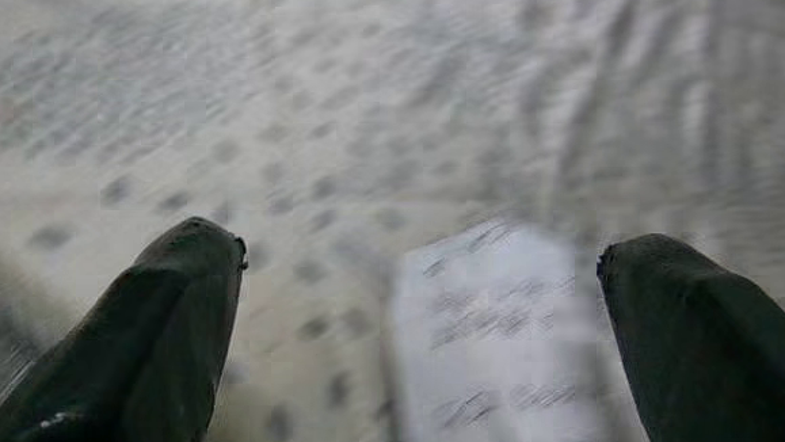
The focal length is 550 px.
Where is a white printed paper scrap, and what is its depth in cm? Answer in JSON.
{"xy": [505, 427], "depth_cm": 11.0}
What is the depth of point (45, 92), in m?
0.167
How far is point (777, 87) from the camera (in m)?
0.398
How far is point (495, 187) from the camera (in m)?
0.209
